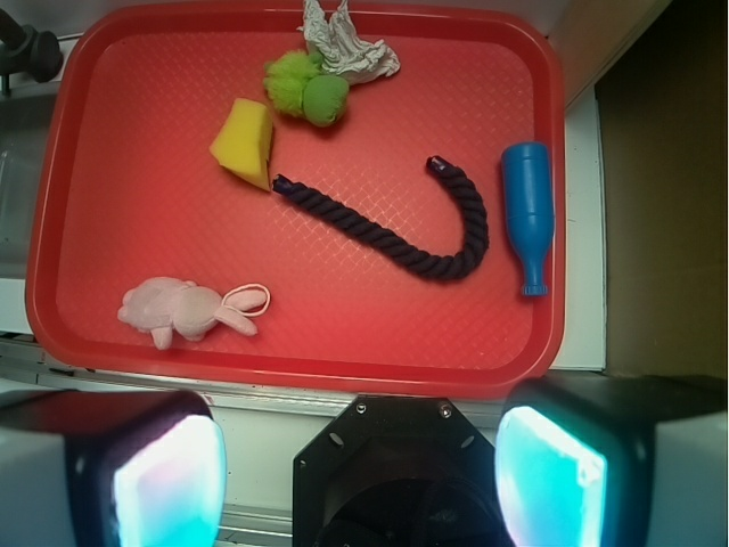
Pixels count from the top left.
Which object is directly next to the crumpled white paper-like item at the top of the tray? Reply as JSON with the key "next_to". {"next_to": "fuzzy green toy"}
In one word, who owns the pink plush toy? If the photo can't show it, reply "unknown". Unknown
camera to the yellow sponge at (245, 141) distance pls
Write numbers in words. Eleven inches.
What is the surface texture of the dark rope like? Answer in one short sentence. The rope has a twisted texture with ridges spiralling along it.
What's the as-the-crow-flies distance from the pink plush bunny at (183, 309) to the fuzzy green plush toy at (305, 87)? Write numbers in words. Eight inches.
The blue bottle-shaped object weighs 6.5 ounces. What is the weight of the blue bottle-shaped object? 6.5 ounces
